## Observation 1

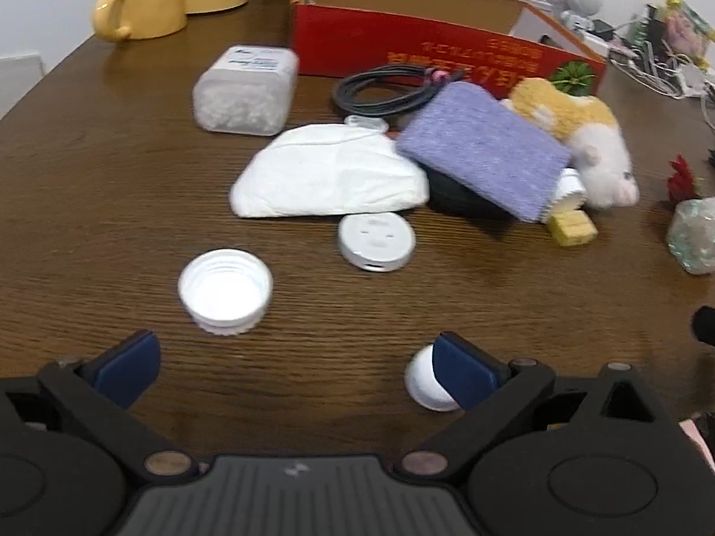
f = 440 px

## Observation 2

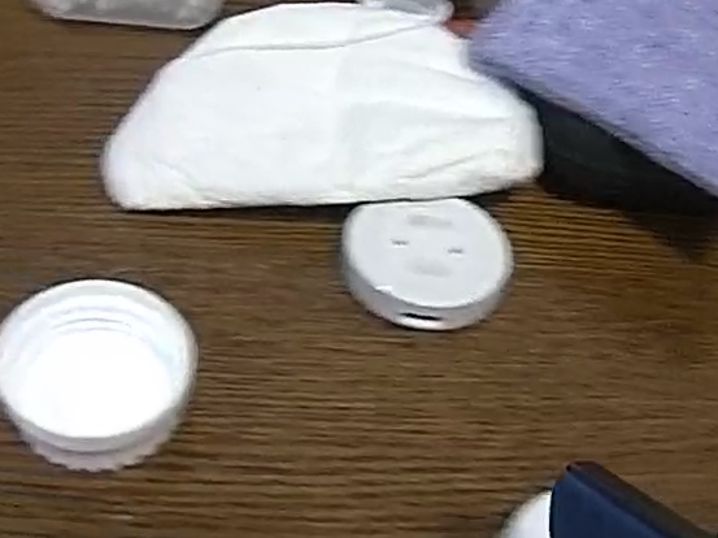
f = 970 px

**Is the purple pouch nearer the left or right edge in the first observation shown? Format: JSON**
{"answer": "right"}

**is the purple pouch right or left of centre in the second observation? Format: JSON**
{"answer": "right"}

